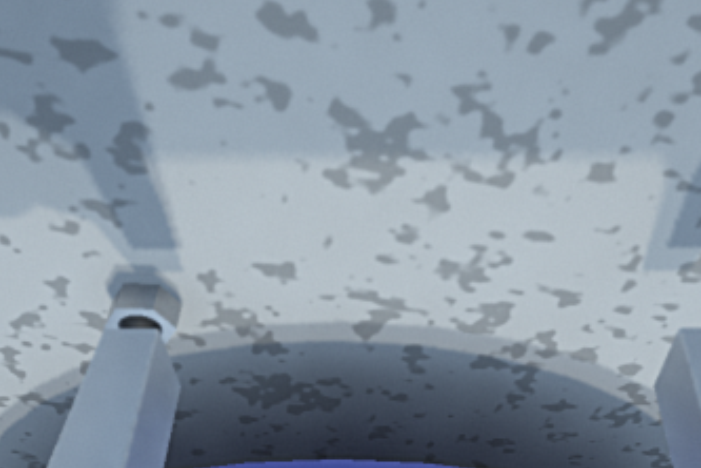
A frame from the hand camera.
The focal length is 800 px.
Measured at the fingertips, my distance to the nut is 1.7 inches.
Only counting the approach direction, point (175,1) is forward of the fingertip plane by 0.6 inches.
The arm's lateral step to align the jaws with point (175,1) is 1.1 inches to the left.
